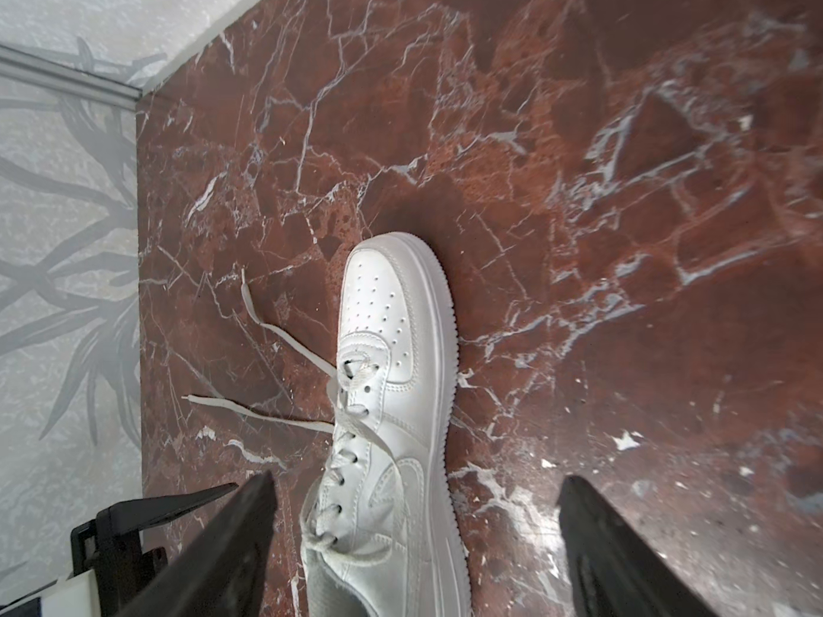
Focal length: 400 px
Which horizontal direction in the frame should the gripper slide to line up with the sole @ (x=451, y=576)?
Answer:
right
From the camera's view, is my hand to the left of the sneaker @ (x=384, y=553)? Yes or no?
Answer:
No
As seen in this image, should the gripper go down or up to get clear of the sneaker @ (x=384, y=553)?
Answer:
up
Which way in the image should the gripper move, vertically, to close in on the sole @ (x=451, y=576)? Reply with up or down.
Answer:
down
